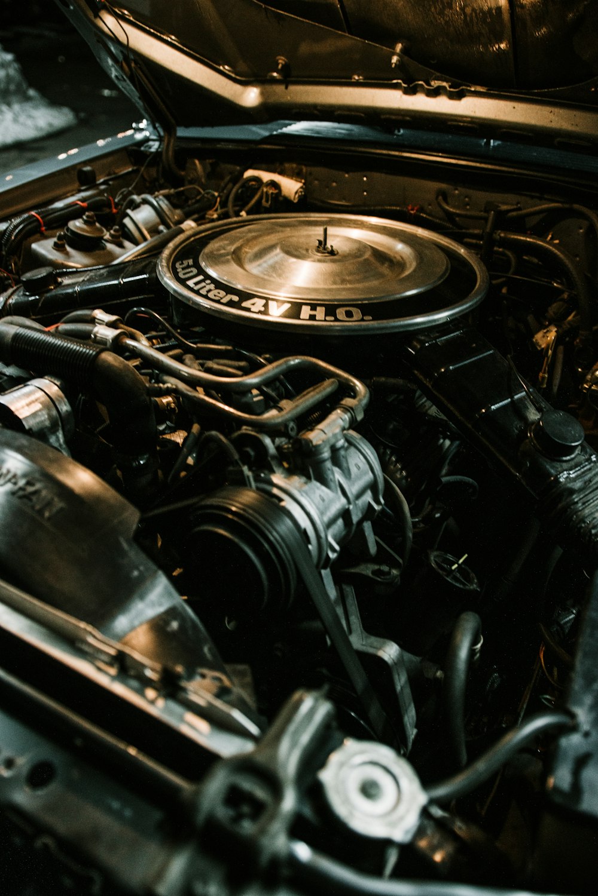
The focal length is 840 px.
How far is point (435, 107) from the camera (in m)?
1.330
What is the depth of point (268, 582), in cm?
75.2
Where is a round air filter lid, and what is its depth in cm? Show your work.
Location: (322, 272)
Edge pixels: (158, 267), (486, 281)
Size in pixels = √((486 − 158)² + (281 − 267)²) = 328 px
Physical size ≈ 42.0 cm
Distance from the camera = focal length × physical size / size in pixels = 840 × 42.0 / 328 = 107.6 cm
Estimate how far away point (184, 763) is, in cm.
62.0
